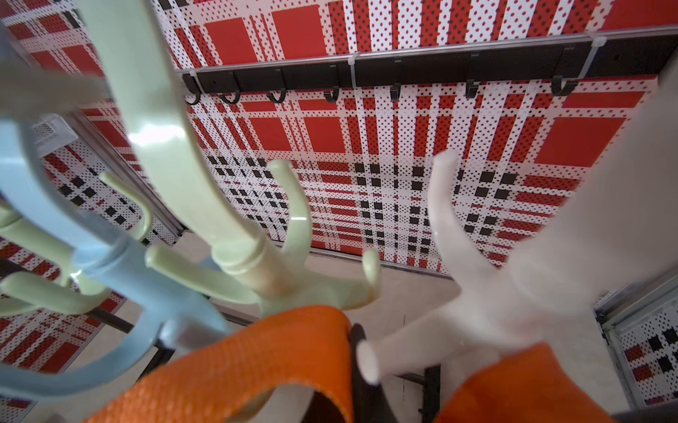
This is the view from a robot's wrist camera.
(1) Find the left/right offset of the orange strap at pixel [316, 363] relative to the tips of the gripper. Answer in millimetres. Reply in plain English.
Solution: The left/right displacement of the orange strap at pixel [316, 363] relative to the tool tip is 8 mm left.
